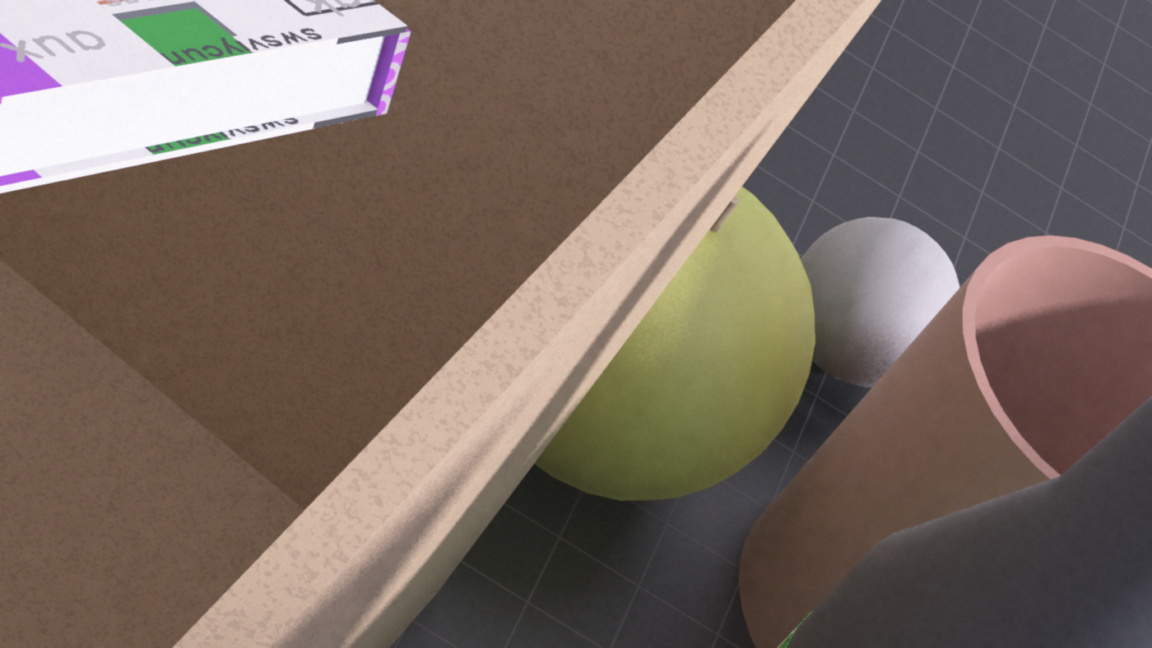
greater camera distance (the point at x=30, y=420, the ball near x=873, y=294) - The ball near x=873, y=294
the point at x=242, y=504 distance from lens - 59.3 cm
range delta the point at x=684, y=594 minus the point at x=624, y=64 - 14.4 cm
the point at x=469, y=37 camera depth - 50.6 cm
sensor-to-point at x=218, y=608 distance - 30.7 cm
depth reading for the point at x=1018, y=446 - 56.0 cm
